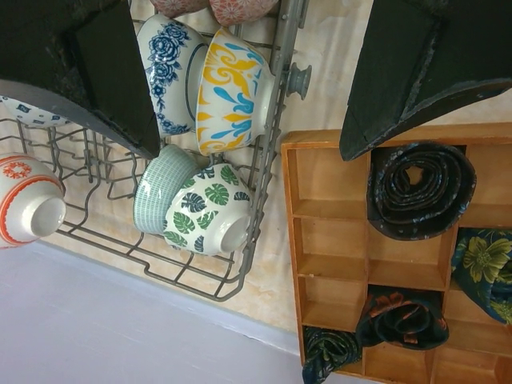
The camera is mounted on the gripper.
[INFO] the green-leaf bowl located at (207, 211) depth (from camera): 12.6in
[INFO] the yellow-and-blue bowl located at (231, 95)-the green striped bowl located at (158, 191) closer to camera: the yellow-and-blue bowl
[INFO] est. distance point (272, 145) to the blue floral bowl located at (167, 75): 4.7in
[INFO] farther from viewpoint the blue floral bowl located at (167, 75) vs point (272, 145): point (272, 145)
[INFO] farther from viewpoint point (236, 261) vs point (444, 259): point (236, 261)
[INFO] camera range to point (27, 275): 22.6in
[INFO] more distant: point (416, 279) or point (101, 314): point (101, 314)
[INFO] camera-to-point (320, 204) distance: 14.8in
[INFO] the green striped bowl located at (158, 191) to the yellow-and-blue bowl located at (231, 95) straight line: 5.4in
